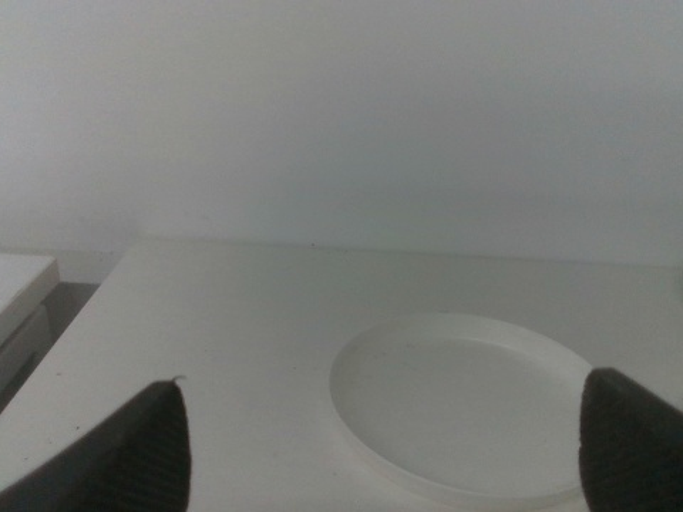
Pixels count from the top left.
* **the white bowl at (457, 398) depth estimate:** 43.6 centimeters
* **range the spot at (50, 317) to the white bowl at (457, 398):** 38.9 centimeters
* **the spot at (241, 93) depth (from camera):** 59.5 centimeters
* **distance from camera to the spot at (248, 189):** 63.5 centimeters
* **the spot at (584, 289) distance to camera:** 60.0 centimeters
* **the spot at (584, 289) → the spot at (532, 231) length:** 7.9 centimeters
